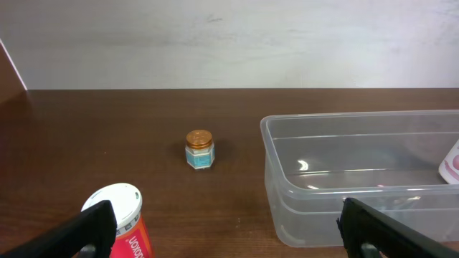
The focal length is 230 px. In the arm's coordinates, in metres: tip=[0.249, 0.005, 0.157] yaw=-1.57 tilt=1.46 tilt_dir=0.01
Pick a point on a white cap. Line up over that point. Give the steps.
White cap: at (122, 193)
Going straight down, the gripper lands: below the image
Gap right in the image ≈ -0.075 m
Gap up in the image ≈ 0.050 m
Image right, in the arm's axes = (cos(yaw), sin(yaw)) = (cos(-1.57), sin(-1.57)) = (0.001, -1.000)
Image up, in the arm's axes = (-sin(yaw), cos(yaw)) = (1.000, 0.001)
Move = gap right · image right + gap up · image up = -0.075 · (0.001, -1.000) + 0.050 · (1.000, 0.001) = (0.050, 0.075) m
Goal = tip + move = (0.249, 0.005) + (0.050, 0.075) = (0.299, 0.080) m
Distance to move = √(0.050² + 0.075²) = 0.090 m
Lined up before moving (within 0.02 m)? 0.090 ≥ 0.02, so no
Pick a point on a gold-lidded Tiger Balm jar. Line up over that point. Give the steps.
Gold-lidded Tiger Balm jar: at (199, 150)
Going straight down, the gripper lands: below the image
Gap right in the image ≈ -0.045 m
Gap up in the image ≈ 0.208 m
Image right, in the arm's axes = (cos(yaw), sin(yaw)) = (cos(-1.57), sin(-1.57)) = (0.001, -1.000)
Image up, in the arm's axes = (-sin(yaw), cos(yaw)) = (1.000, 0.001)
Move = gap right · image right + gap up · image up = -0.045 · (0.001, -1.000) + 0.208 · (1.000, 0.001) = (0.208, 0.045) m
Goal = tip + move = (0.249, 0.005) + (0.208, 0.045) = (0.457, 0.050) m
Distance to move = √(0.208² + 0.045²) = 0.213 m
Lined up before moving (within 0.02 m)? 0.213 ≥ 0.02, so no
